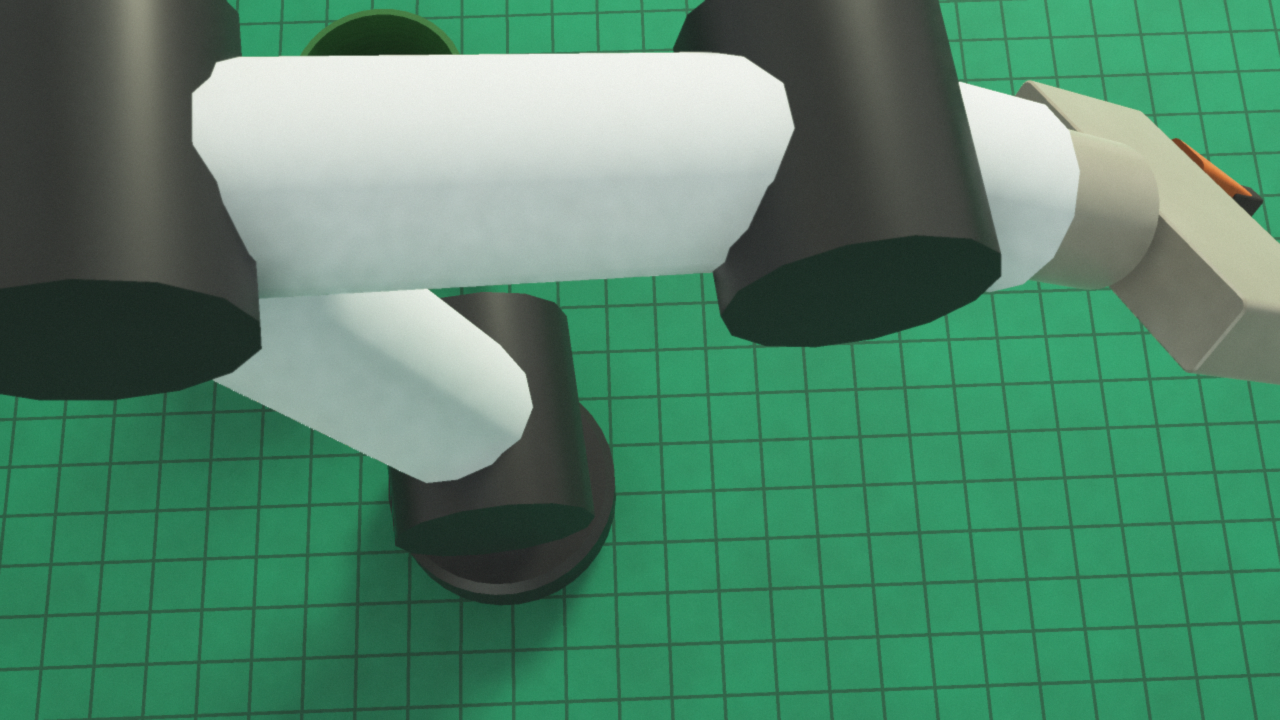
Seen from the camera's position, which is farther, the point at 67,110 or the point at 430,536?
the point at 430,536

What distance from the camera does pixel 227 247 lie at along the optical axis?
13.73 inches

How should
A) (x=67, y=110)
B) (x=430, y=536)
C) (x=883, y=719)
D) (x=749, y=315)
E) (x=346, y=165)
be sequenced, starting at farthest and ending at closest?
(x=883, y=719), (x=430, y=536), (x=749, y=315), (x=346, y=165), (x=67, y=110)

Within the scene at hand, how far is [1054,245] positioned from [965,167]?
61mm

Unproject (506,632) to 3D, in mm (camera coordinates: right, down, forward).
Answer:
(-62, 126, 696)

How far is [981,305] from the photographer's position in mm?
750

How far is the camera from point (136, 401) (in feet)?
2.404

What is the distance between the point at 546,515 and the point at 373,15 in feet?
0.823

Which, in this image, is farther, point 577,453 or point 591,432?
point 591,432

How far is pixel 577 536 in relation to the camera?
67.5 centimetres

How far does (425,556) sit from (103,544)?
6.37 inches

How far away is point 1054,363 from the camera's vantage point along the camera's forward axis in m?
0.740

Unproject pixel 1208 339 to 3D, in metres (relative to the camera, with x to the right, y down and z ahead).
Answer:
(0.174, -0.006, 0.459)

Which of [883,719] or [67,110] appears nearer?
[67,110]

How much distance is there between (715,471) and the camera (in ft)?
2.367

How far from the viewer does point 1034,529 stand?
2.336 ft

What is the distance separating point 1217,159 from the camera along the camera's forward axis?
0.776 meters

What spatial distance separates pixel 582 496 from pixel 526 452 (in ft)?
0.099

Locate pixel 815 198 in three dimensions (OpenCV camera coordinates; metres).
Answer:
(0.045, -0.042, 0.387)

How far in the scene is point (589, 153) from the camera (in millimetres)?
378

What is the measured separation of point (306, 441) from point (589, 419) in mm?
142

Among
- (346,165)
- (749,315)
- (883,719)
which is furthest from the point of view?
(883,719)

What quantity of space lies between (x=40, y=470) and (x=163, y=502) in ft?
0.206
